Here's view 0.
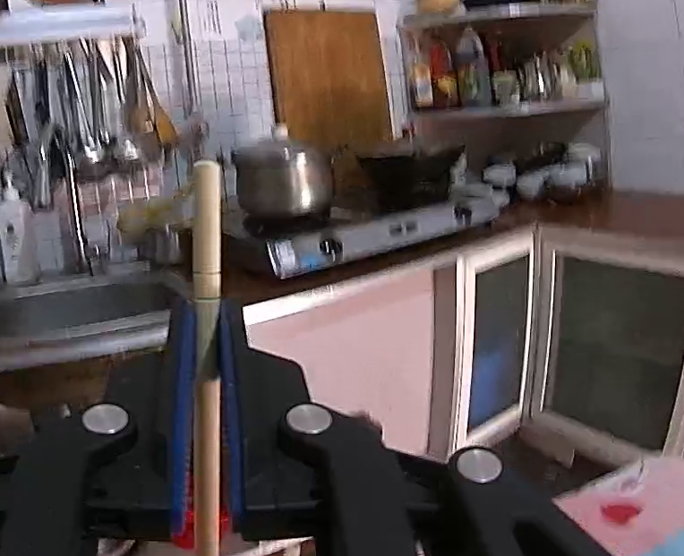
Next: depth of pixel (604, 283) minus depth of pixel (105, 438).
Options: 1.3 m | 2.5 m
1.3 m
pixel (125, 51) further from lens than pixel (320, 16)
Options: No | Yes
No
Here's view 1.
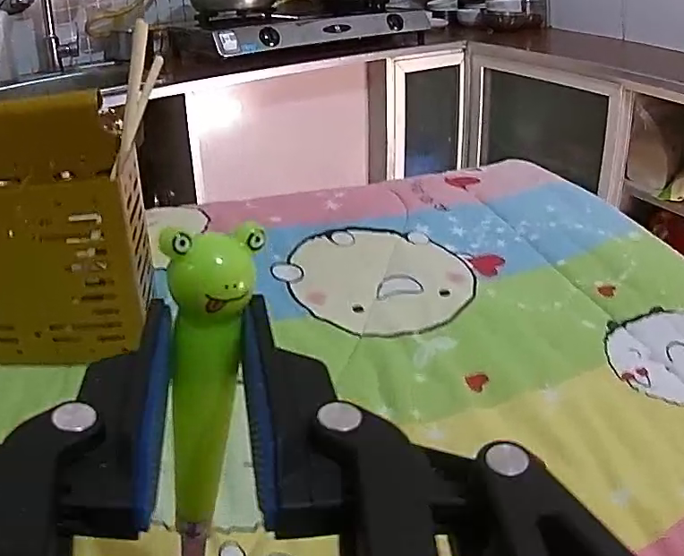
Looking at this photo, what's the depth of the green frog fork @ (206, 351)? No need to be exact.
0.1 m
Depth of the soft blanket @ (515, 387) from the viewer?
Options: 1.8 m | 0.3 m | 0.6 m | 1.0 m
0.3 m
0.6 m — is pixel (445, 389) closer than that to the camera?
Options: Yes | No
Yes
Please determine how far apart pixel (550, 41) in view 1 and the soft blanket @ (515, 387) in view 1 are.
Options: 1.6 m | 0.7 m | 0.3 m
1.6 m
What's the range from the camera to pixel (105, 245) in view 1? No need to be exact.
0.3 m
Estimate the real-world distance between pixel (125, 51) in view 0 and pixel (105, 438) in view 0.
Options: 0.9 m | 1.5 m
1.5 m
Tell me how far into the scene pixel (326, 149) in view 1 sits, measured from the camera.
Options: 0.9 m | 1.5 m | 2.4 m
1.5 m
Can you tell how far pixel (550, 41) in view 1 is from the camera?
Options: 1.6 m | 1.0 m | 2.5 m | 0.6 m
1.6 m
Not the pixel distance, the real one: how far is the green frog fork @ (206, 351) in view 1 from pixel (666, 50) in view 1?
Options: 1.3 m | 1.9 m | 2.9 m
1.9 m
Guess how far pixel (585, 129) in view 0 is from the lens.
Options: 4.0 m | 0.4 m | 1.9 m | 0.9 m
1.9 m
